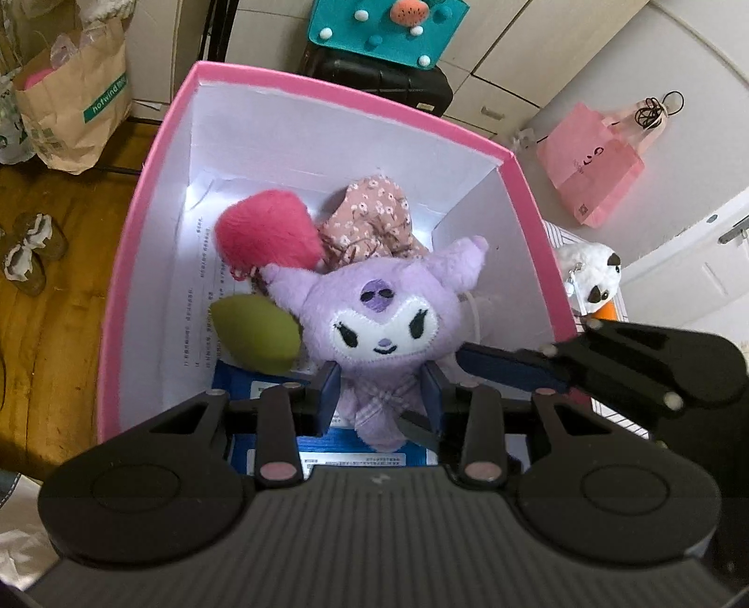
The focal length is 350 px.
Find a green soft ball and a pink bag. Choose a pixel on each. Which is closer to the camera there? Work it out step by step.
Green soft ball: pixel (257, 332), depth ≈ 16.4 cm
Pink bag: pixel (595, 163), depth ≈ 79.4 cm
Depths: 16.4 < 79.4
Closer to the camera: green soft ball
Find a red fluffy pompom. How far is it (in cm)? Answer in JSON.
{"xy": [266, 231], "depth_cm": 19.0}
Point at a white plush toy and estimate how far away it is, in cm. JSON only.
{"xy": [592, 276], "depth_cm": 30.5}
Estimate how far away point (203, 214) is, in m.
0.208
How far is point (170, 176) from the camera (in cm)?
13.5
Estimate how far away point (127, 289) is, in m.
0.088
